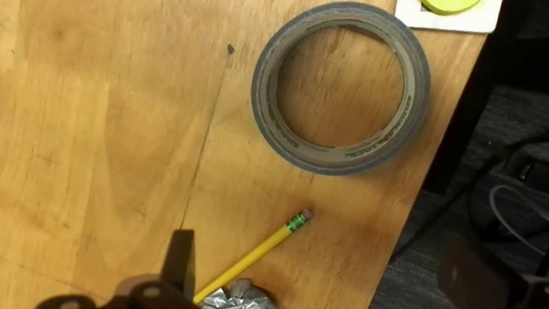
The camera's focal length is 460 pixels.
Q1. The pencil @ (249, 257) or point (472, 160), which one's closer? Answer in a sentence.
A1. Pretty sure it's the pencil @ (249, 257).

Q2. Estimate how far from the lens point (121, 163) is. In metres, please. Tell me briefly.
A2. Roughly 0.322 m.

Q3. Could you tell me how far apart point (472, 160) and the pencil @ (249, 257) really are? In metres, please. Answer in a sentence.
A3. My estimate is 0.998 m.

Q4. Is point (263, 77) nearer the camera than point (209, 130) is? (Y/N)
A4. Y

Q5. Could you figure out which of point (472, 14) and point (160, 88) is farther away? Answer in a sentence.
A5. Point (160, 88) is further away.

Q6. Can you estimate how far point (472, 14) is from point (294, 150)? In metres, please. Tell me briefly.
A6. About 0.120 m.

